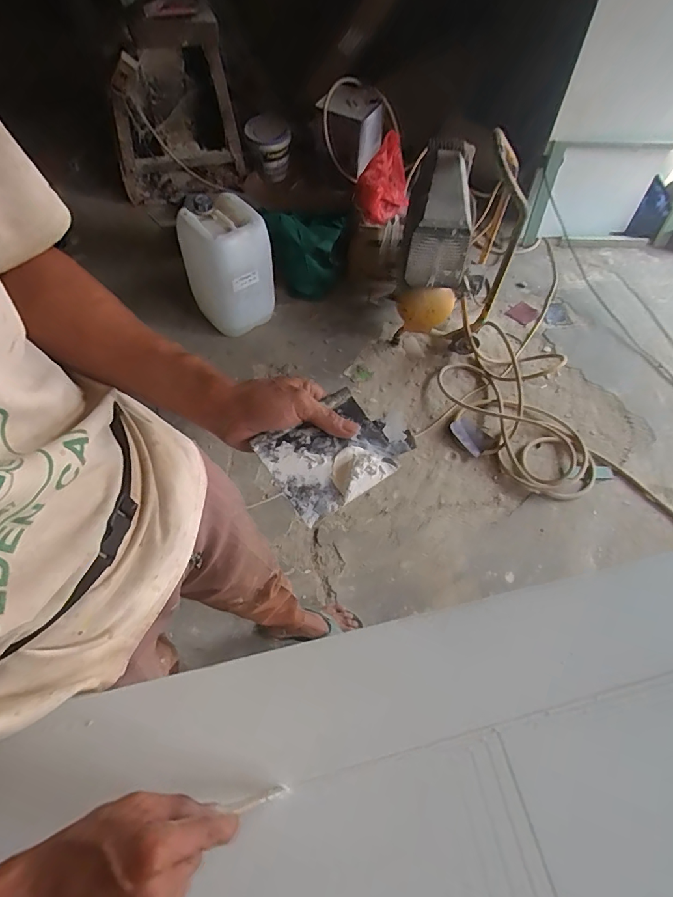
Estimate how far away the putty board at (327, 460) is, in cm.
44.3
